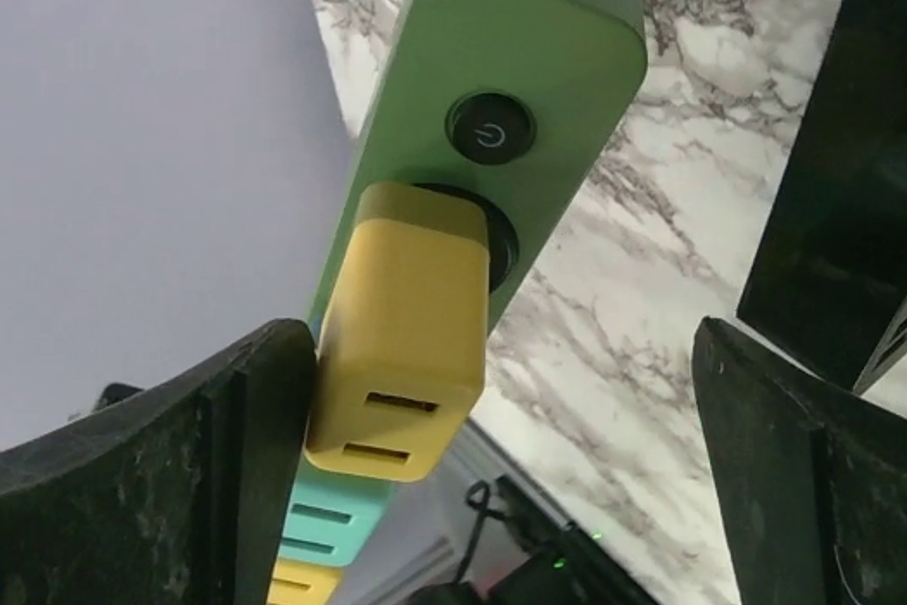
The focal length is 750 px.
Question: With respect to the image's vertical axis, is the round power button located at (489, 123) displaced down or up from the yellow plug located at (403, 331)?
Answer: up

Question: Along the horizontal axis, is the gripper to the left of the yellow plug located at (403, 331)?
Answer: nope

